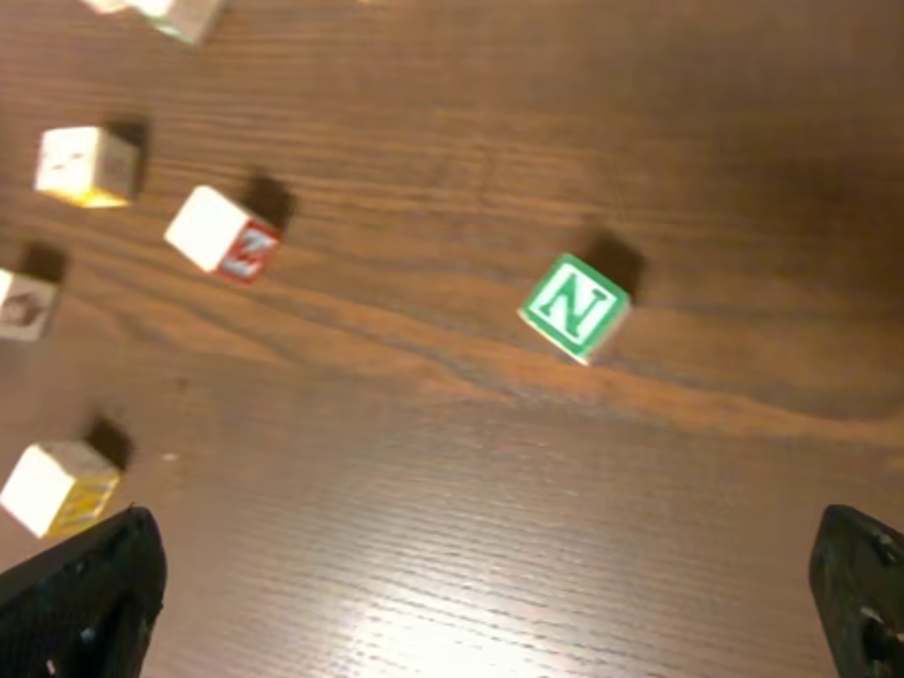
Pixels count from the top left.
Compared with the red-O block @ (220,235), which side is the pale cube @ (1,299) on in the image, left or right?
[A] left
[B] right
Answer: A
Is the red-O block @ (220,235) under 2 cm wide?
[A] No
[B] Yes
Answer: A
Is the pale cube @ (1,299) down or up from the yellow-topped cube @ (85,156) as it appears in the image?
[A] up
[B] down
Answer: B
